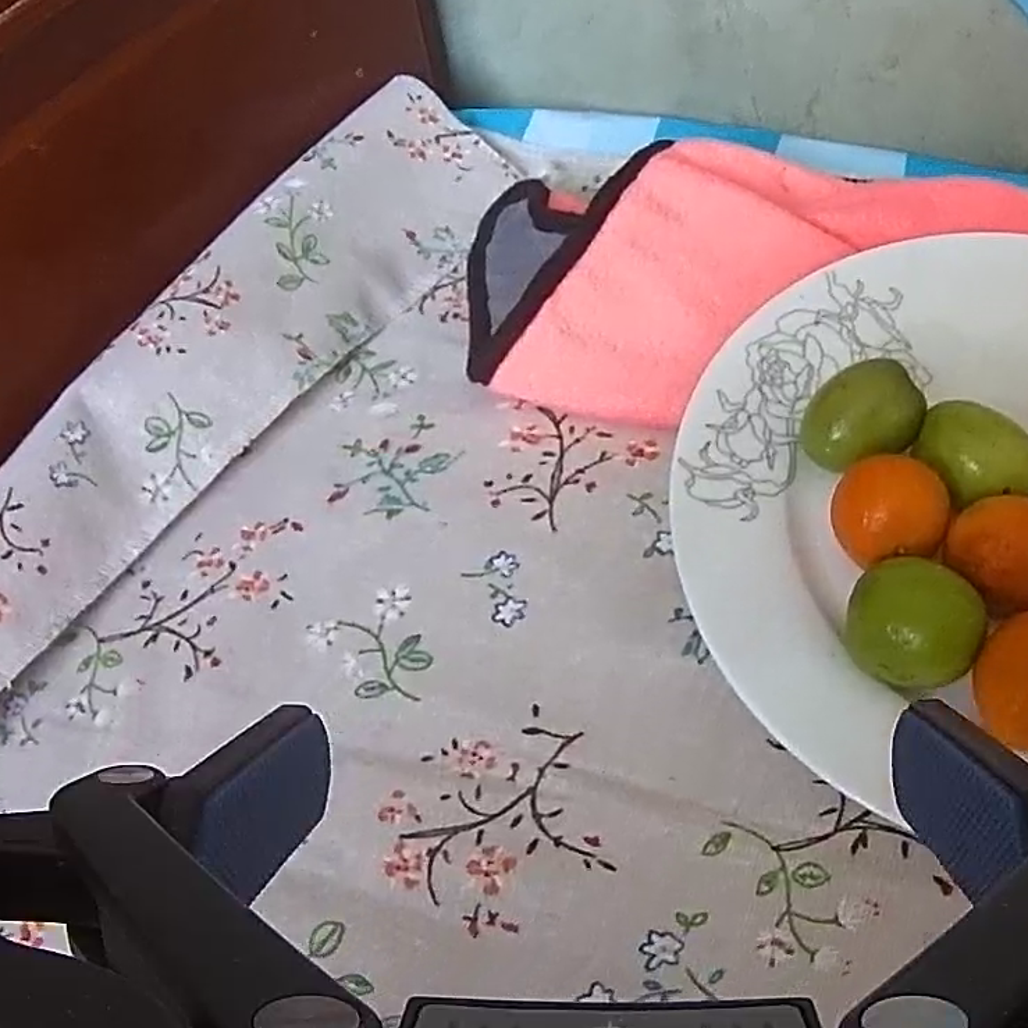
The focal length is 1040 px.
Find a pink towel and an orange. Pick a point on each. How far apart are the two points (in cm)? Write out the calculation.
Pink towel: at (600, 315), depth ≈ 31.7 cm
Orange: at (893, 502), depth ≈ 24.2 cm
Offset in the image plane ≈ 9.0 cm
Depth offset = 31.7 − 24.2 = 7.5 cm
Straight-line distance = √(offset in the image plane² + depth offset²) = √(9.0² + 7.5²) = 11.7 cm
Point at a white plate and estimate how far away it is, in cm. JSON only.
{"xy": [1002, 320], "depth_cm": 30.5}
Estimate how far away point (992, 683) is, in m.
0.216
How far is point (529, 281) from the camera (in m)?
0.318
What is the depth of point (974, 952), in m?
0.066
